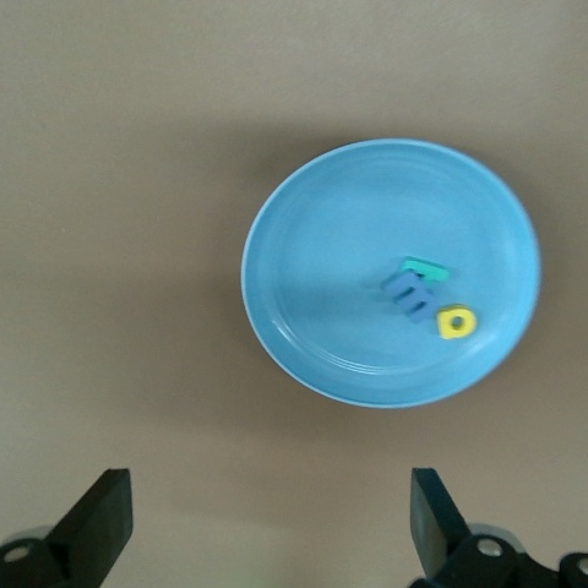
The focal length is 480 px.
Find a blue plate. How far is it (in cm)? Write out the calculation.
Position in the image: (336, 233)
Edge pixels: (240, 273), (539, 273)
Size in the image = 539 - 240 = 299 px
Actual size ~ 19.6 cm
Distance from the camera = focal length * actual size / size in the image = 480 * 19.6 / 299 = 31.5 cm
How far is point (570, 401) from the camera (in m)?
0.373
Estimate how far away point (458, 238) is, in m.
0.321
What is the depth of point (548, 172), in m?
0.302
